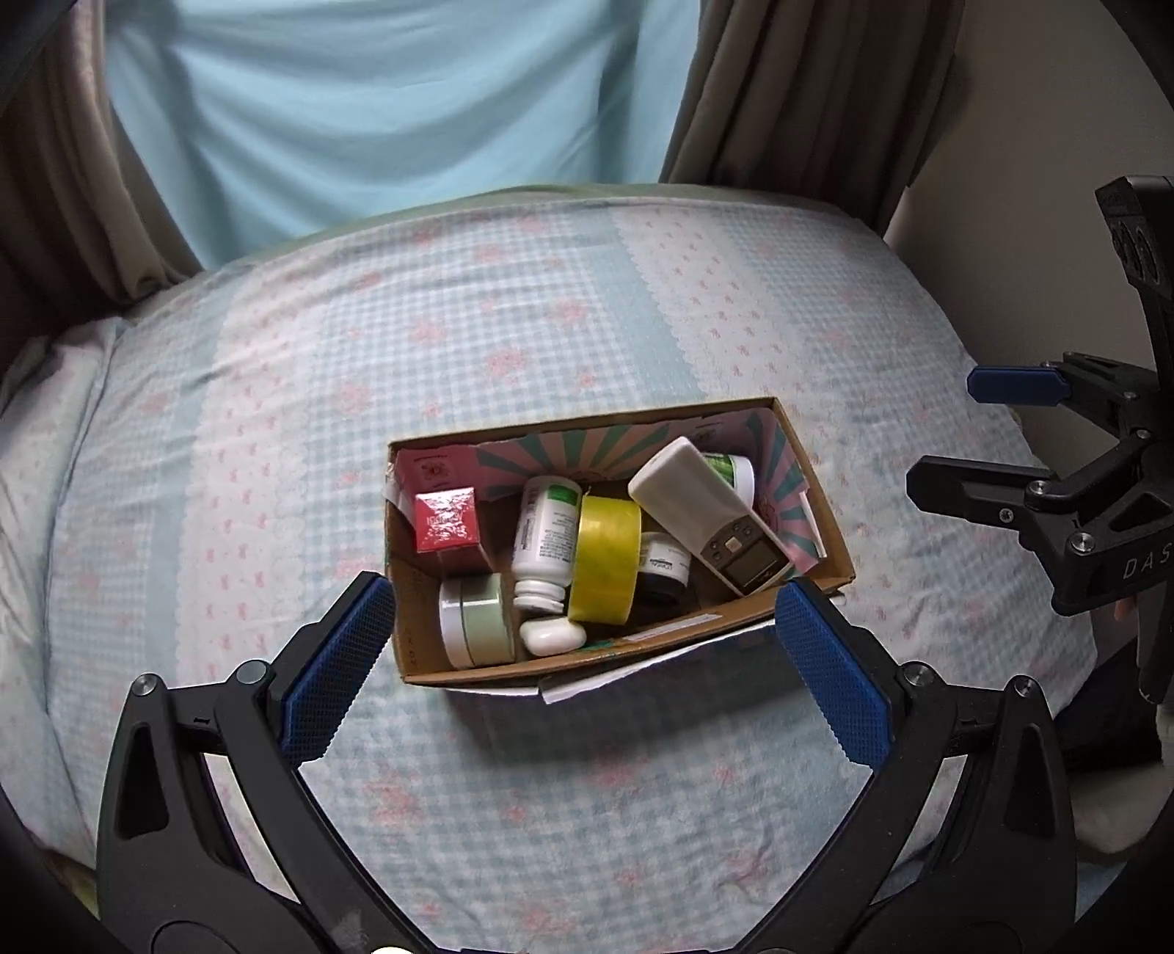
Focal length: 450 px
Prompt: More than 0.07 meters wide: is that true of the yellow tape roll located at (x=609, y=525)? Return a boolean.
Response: false

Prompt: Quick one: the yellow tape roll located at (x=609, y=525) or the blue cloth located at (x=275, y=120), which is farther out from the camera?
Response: the blue cloth

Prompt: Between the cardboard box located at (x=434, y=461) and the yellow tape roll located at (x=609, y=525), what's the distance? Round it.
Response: 0.14 meters

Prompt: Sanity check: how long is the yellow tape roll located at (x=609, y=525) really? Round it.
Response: 0.09 meters

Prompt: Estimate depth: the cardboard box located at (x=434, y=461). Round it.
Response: 0.34 meters

